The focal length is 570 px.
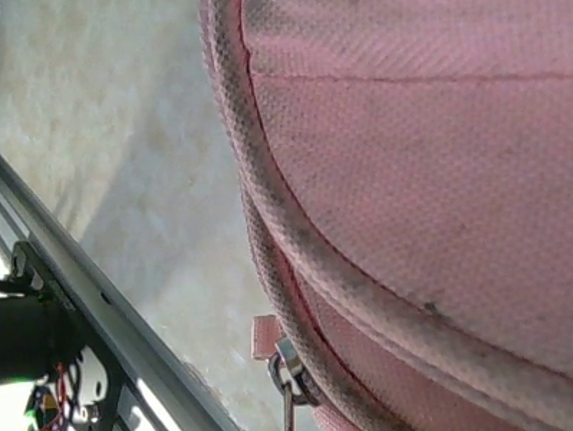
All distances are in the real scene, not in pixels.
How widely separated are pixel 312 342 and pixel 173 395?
0.221m

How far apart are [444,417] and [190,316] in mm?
216

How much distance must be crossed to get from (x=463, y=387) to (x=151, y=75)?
10.89 inches

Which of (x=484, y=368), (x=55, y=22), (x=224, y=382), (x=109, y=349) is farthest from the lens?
(x=55, y=22)

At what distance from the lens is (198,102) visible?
281mm

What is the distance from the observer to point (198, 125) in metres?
0.280

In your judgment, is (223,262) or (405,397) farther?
(223,262)

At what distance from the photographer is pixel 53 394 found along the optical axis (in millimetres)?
395

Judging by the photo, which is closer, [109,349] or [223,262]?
[223,262]

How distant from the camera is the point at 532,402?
69 millimetres

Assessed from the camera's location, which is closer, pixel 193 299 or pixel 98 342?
pixel 193 299

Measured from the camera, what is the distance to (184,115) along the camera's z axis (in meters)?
0.289

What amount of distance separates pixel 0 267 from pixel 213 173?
0.355m

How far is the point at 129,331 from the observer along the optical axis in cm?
33.0

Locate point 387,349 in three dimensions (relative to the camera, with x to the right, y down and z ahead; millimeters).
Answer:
(15, 21, 86)

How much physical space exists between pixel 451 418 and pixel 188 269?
0.218m

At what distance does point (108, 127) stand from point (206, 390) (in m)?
0.178

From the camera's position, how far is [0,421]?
0.530 metres

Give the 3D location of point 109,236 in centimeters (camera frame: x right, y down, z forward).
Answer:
(-11.0, 1.3, 35.1)

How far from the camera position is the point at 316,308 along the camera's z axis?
0.329 ft

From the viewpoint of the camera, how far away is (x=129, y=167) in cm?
33.3

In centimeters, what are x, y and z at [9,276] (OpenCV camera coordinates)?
(-24.1, 5.3, 48.3)

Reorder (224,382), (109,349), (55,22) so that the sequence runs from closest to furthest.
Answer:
(224,382) → (109,349) → (55,22)
